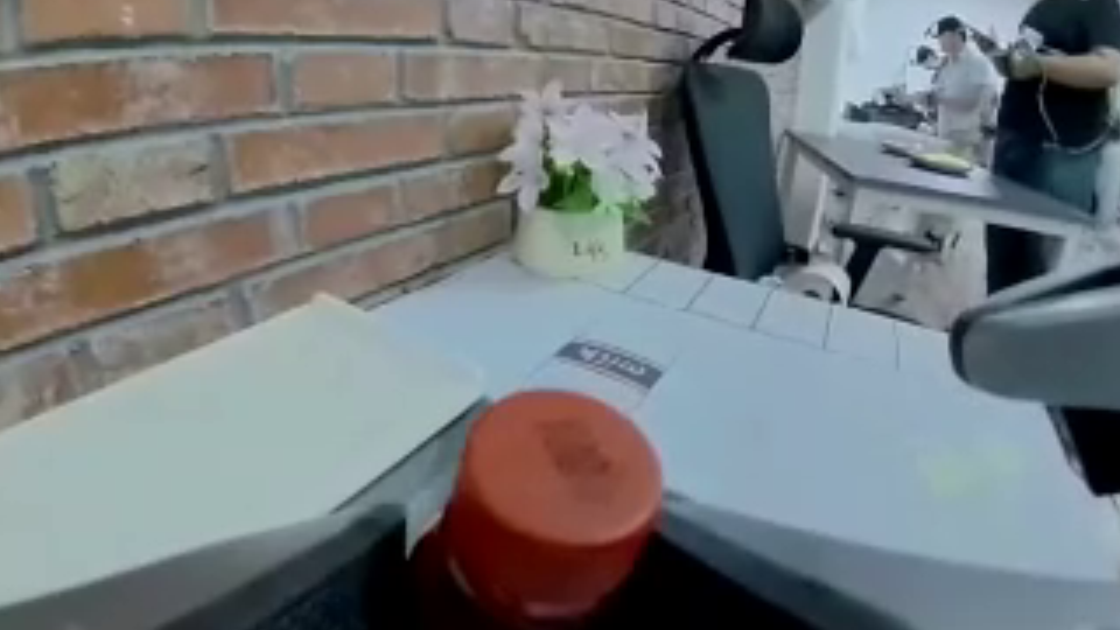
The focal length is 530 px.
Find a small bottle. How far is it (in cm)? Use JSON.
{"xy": [544, 530], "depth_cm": 6.5}
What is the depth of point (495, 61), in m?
0.577
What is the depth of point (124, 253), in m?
0.315
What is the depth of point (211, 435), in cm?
21.2
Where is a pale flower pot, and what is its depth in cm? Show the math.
Position in the image: (551, 243)
Opposite edges: (515, 246), (620, 241)
Span in the image = sqrt((620 - 515)**2 + (246 - 241)**2) = 105 px
True span ~ 11.7 cm
Distance from the camera = focal length * true span / span in the image = 530 * 11.7 / 105 = 59.1 cm
